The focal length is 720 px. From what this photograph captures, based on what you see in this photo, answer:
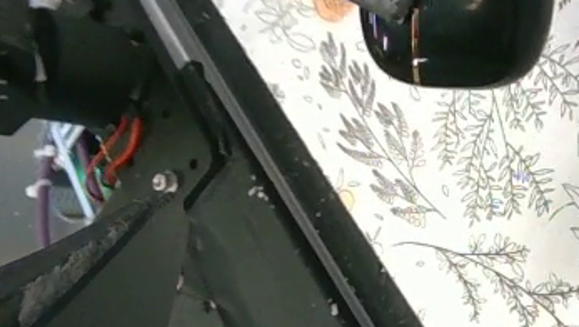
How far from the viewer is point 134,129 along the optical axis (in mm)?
436

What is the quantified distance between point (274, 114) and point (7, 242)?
0.255 meters

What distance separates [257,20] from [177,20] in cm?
6.9

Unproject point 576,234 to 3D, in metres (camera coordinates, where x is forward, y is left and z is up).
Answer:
(0.266, -0.110, -0.027)

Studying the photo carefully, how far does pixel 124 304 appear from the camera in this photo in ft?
0.408

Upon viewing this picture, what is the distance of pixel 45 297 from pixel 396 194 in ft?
0.783

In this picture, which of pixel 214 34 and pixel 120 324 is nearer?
pixel 120 324

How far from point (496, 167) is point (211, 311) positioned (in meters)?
0.176

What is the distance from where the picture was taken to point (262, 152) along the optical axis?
1.270ft

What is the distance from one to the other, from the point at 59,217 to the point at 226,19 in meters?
0.183

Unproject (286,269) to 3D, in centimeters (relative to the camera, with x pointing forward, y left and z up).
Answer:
(36.3, 0.0, -5.2)

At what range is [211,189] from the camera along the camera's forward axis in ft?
1.329

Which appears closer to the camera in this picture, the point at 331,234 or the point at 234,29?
the point at 331,234

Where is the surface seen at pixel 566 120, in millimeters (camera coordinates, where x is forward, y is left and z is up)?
(272, -109, 17)

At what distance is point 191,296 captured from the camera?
0.403 metres

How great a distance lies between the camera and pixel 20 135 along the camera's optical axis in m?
0.549

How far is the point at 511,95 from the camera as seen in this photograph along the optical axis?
0.290 metres

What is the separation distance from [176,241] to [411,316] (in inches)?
7.38

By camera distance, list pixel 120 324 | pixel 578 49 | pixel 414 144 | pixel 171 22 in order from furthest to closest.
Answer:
pixel 171 22, pixel 414 144, pixel 578 49, pixel 120 324

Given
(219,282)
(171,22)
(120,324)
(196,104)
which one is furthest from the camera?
(171,22)

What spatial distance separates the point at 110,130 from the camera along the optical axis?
44.8 cm

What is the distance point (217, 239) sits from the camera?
39.7 cm

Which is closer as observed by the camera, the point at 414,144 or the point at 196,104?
the point at 414,144
